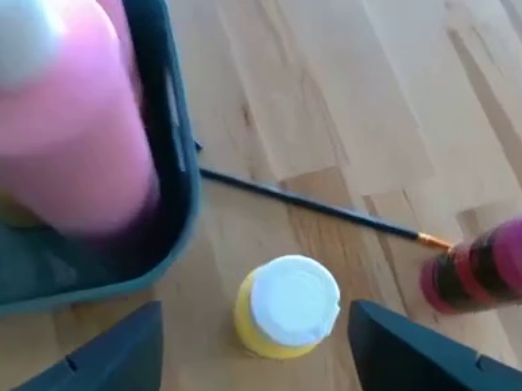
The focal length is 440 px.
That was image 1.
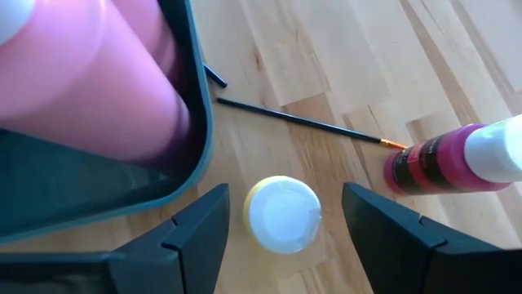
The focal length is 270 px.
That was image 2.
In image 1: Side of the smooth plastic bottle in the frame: left.
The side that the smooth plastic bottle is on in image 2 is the right.
